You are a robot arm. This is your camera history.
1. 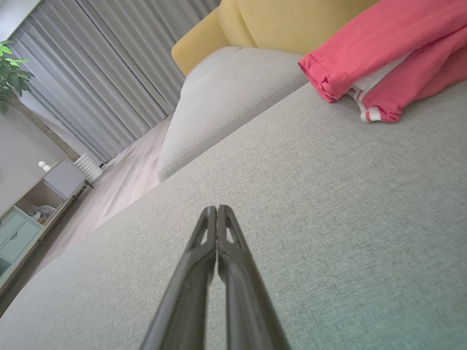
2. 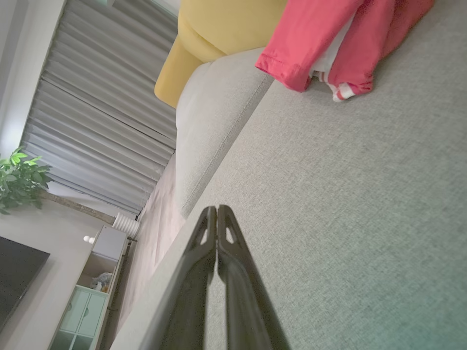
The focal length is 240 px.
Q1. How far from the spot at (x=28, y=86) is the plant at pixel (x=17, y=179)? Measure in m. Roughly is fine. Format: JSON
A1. {"value_m": 1.3}

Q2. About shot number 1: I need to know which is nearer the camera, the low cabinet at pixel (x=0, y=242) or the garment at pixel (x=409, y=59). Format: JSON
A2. {"value": "garment"}

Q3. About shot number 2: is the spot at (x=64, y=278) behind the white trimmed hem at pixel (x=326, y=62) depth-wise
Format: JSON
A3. {"value": true}

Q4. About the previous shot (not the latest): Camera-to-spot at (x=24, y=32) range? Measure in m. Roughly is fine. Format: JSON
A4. {"value_m": 2.9}

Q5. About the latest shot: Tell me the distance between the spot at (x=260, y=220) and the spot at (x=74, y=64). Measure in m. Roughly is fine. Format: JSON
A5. {"value_m": 3.8}

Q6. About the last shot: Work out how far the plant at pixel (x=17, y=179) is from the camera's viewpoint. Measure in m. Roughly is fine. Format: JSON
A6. {"value_m": 2.6}

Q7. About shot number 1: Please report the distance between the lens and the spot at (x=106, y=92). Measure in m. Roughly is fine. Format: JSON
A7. {"value_m": 3.4}

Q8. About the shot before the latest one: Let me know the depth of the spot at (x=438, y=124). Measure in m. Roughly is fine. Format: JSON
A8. {"value_m": 0.2}

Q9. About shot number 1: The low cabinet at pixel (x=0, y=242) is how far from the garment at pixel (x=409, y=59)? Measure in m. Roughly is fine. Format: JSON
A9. {"value_m": 2.5}

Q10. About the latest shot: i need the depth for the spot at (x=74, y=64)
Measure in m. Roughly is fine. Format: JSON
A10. {"value_m": 3.1}

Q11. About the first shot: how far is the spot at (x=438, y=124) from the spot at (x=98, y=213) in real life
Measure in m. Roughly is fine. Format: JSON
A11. {"value_m": 2.2}

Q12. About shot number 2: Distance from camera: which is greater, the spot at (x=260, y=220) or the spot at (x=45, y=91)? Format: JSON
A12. {"value": "spot at (x=45, y=91)"}

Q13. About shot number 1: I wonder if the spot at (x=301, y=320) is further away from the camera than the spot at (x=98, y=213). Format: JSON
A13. {"value": false}

